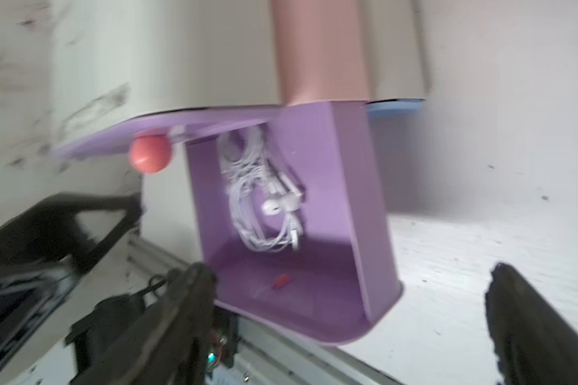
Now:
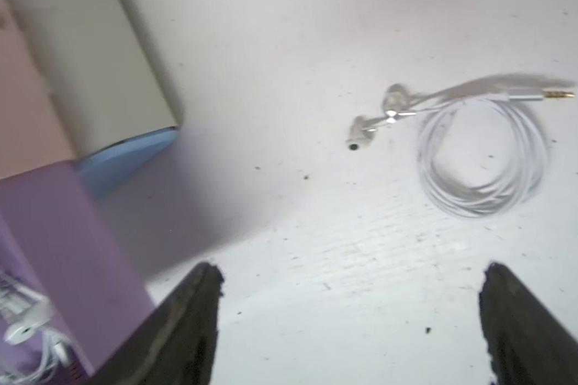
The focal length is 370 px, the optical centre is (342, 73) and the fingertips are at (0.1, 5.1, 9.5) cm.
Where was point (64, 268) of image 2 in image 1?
[353, 185]
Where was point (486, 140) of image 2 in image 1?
out of view
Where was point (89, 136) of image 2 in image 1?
[377, 87]
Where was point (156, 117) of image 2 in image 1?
[414, 87]
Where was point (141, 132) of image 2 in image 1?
[407, 97]
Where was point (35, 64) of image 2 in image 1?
[359, 17]
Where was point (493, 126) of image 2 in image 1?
out of view
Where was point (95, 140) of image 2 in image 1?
[380, 91]
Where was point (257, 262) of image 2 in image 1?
[459, 248]
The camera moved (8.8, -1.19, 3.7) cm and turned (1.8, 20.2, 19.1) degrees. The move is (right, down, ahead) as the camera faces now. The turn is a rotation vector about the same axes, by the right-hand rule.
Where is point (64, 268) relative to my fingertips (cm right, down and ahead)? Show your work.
Same point in image 1: (353, 185)
Lens distortion: small
With the camera's turn undone = (353, 185) rotated by (-1.8, -20.2, -19.1) degrees = (261, 214)
Shift in x = 261 - 64 = 197 px
Pixels from centre = 261 - 342 = -81 px
Depth = (focal length * move right - pixels from centre * move ahead) / shift = (370 * 8.8 - (-81) * 3.7) / 197 = (3256 - (-299.7)) / 197 = 3555.7 / 197 = 18.0 cm
Right of the camera ≈ -13.6 cm
Down from the camera ≈ 8.9 cm
From the fingertips = (right, down, depth) - fingertips = (-13.6, 8.9, 18.0) - (0.1, 5.1, 9.5) = (-13.7, 3.8, 8.5) cm
Would closing now pinch that exact spot? no
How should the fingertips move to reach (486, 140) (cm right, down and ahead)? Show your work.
Same point in image 1: out of view, so can't triangulate
Depth ≈ 20.3 cm
Right of the camera ≈ 7.8 cm
Down from the camera ≈ 3.4 cm
From the fingertips = (right, down, depth) - fingertips = (7.8, 3.4, 20.3) - (0.1, 5.1, 9.5) = (7.7, -1.7, 10.8) cm
Would closing now pinch that exact spot? no
